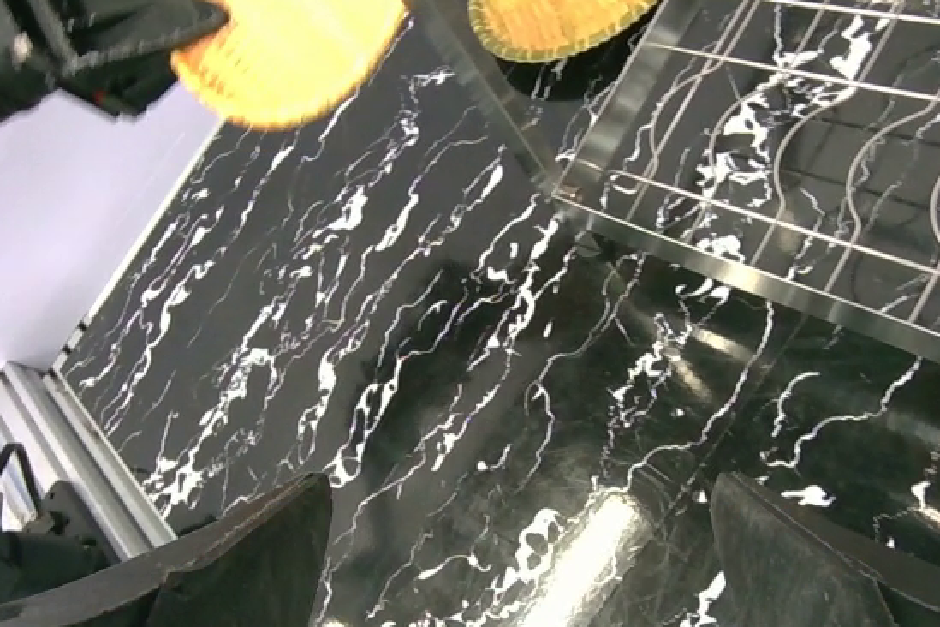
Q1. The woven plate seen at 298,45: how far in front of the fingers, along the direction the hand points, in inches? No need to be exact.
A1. The along-axis distance from the fingertips to the woven plate seen at 298,45 works out to 11 in.

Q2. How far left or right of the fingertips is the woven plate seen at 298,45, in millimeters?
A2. Lining my fingers up with the woven plate seen at 298,45 takes a sideways move of 116 mm left.

